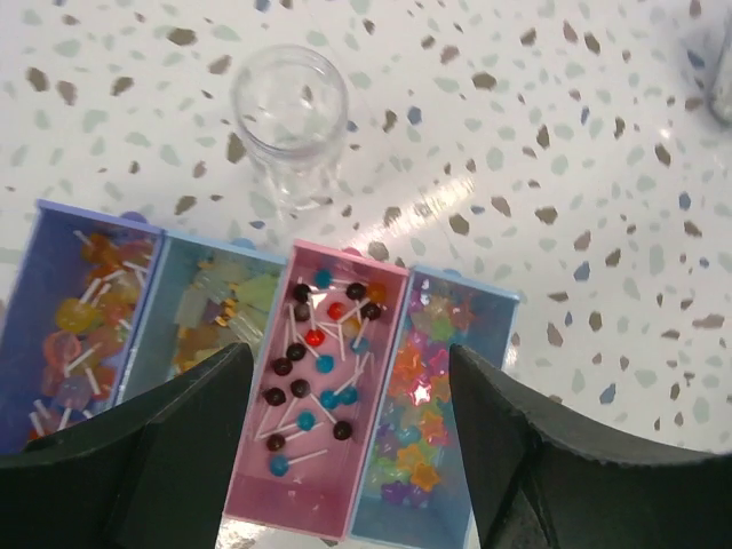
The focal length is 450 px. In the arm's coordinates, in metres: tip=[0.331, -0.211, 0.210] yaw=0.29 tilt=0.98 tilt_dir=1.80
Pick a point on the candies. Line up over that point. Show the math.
Candies: pixel (313, 337)
Spot straight below the gripper: (335, 345)
Gap right in the picture ≈ -0.016 m
Gap up in the picture ≈ 0.006 m
Picture right, in the arm's axes = (cos(yaw), sin(yaw)) = (cos(0.29), sin(0.29)) = (0.958, 0.286)
Picture up, in the arm's axes = (-sin(yaw), cos(yaw)) = (-0.286, 0.958)
Move = gap right * picture right + gap up * picture up = -0.016 * (0.958, 0.286) + 0.006 * (-0.286, 0.958) = (-0.017, 0.001) m
Goal = tip + move = (0.331, -0.211) + (-0.017, 0.001) = (0.314, -0.210) m
Distance to move = sqrt((-0.017)^2 + 0.001^2) = 0.017 m
Lined up already (within 0.02 m)? 0.017 < 0.02, so yes
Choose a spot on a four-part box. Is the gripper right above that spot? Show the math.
Four-part box: pixel (29, 320)
Spot straight below the gripper: (335, 345)
Gap right in the picture ≈ -0.189 m
Gap up in the picture ≈ 0.015 m
Picture right, in the arm's axes = (cos(yaw), sin(yaw)) = (cos(0.29), sin(0.29)) = (0.958, 0.286)
Picture up, in the arm's axes = (-sin(yaw), cos(yaw)) = (-0.286, 0.958)
Move = gap right * picture right + gap up * picture up = -0.189 * (0.958, 0.286) + 0.015 * (-0.286, 0.958) = (-0.185, -0.040) m
Goal = tip + move = (0.331, -0.211) + (-0.185, -0.040) = (0.146, -0.251) m
Distance to move = sqrt((-0.185)^2 + (-0.040)^2) = 0.189 m
Lined up (within 0.02 m)? 0.189 >= 0.02, so no
